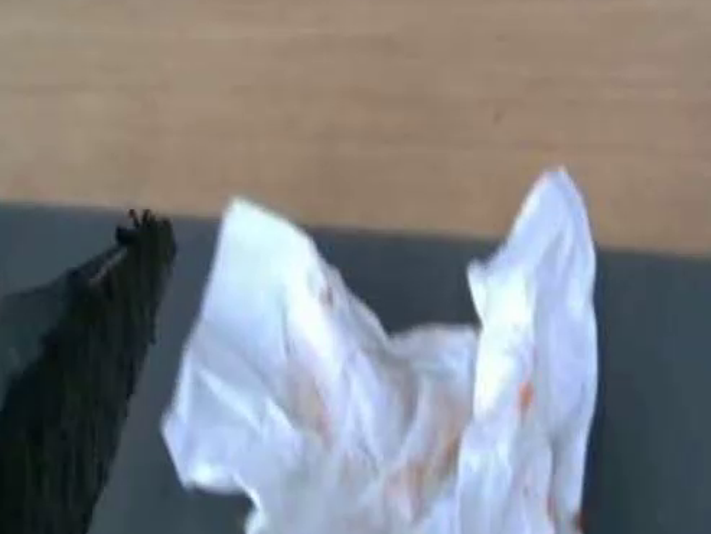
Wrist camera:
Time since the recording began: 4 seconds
(1) Along the viewing direction, how far away is pixel [117, 101]? Measure in inches. A rough figure will do. Number only.
Solution: 10
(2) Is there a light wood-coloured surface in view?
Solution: Yes, there is.
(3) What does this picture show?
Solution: It shows a crumpled white piece of thin material with orange-brown stains on a dark grey surface, with a dark object at the left edge.
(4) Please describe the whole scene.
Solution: A crumpled, stained white sheet that looks like tissue or a napkin stands out against a dark grey area. Light wood-coloured surface fills the top of the picture, and a black, rough-looking object comes in from the left. The picture is somewhat blurry.
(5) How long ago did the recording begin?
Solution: The recording began 4 seconds ago.
(6) Which one's nearer, the tissue at [404, 461] or pixel [633, 90]?
Solution: tissue at [404, 461]
(7) What's the range from the camera to pixel [195, 403]? Measure in inches. A rough figure will do. Number only.
Solution: 7
